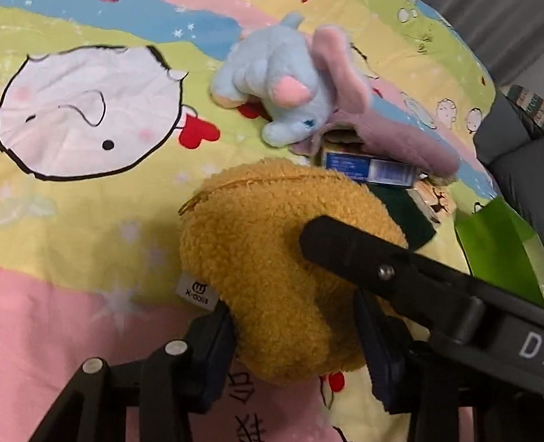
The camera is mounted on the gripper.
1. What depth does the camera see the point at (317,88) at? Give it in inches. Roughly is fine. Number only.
7
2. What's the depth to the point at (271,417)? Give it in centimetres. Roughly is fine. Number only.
12
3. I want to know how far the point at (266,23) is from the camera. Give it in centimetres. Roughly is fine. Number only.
38
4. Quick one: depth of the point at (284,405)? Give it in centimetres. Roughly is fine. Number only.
12
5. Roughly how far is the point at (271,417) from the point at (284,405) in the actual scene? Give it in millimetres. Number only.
10
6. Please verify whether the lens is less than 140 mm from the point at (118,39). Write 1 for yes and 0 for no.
0
